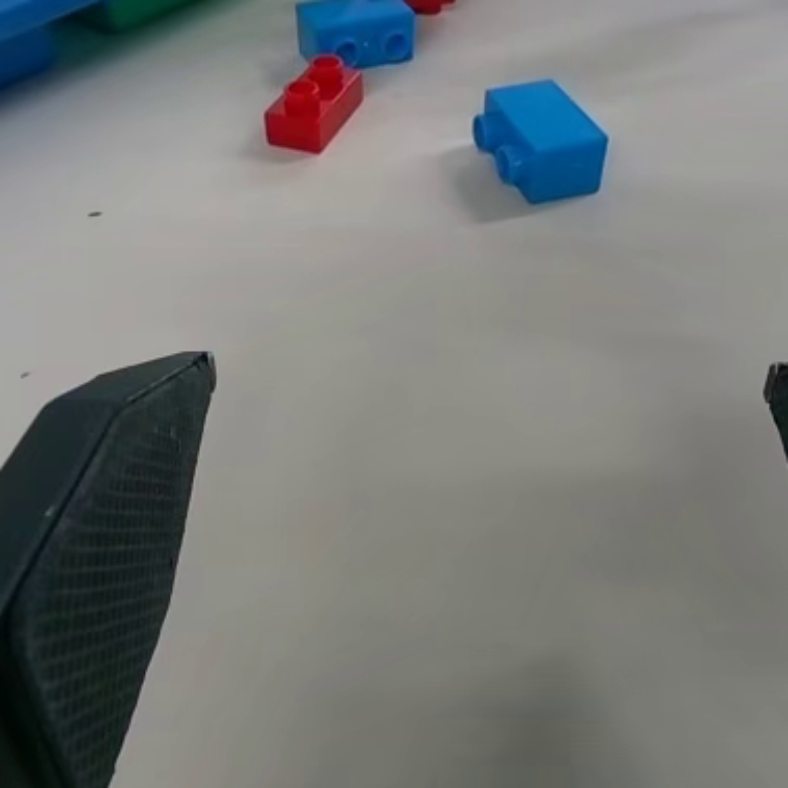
Q: Which side edge of the image, left or right, would the blue block at pixel (549,150) reach if pushed sideways along the longest route out?
A: left
Q: Splitting the image with a vertical line between the red block at pixel (319,102) and the blue block at pixel (549,150), is the red block at pixel (319,102) in the right or left part?
A: left
